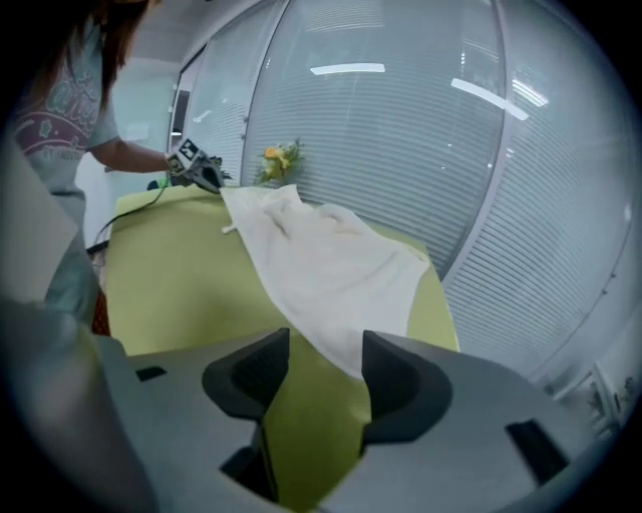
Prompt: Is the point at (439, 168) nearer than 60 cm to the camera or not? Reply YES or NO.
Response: YES

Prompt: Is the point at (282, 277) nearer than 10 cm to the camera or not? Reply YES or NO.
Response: NO

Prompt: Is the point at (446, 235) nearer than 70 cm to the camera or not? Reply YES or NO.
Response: YES

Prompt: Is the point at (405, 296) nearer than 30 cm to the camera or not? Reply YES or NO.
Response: YES

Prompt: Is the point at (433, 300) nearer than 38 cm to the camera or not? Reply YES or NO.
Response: YES

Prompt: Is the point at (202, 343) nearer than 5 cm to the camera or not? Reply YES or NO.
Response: NO

